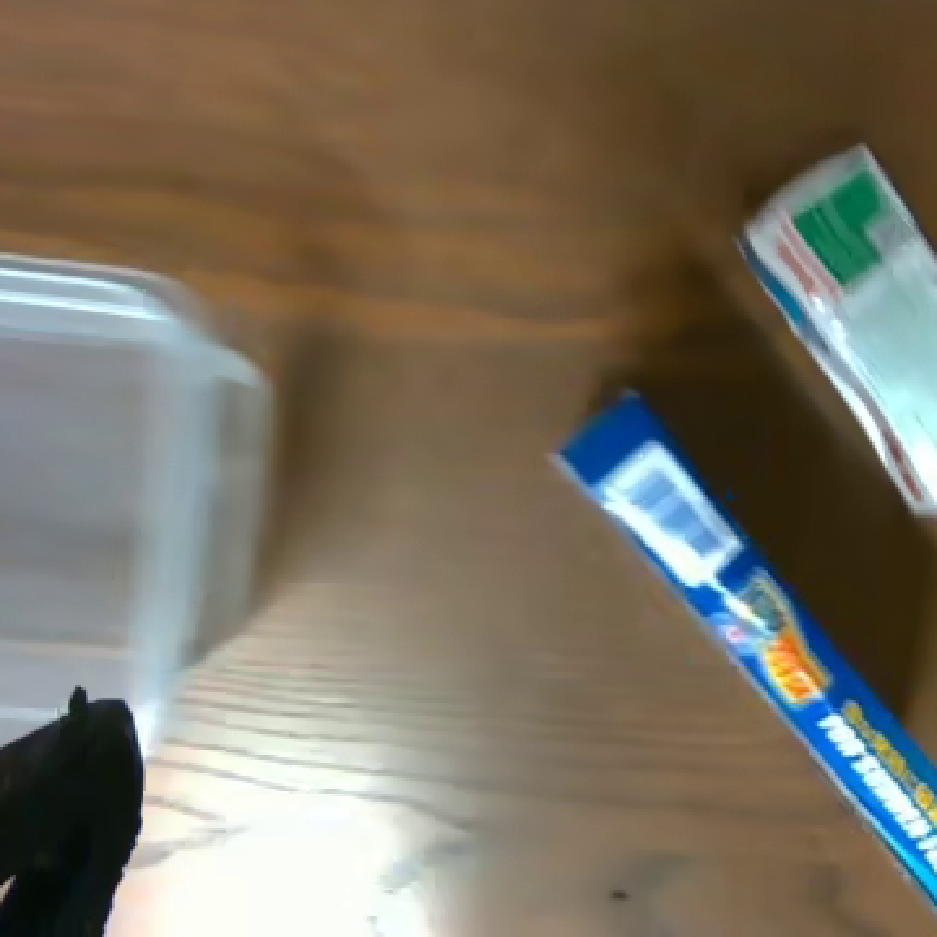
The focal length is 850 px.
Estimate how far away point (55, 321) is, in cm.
30.9
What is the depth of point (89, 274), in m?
0.310
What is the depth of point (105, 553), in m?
0.310
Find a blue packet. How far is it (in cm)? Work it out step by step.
Pixel: (625, 464)
Edge pixels: (769, 701), (832, 648)
Apparent size = √((832 − 769)² + (701 − 648)²) = 82 px
True size ≈ 2.1 cm
Depth = focal length × true size ÷ apparent size = 850 × 2.1 ÷ 82 = 21.8 cm
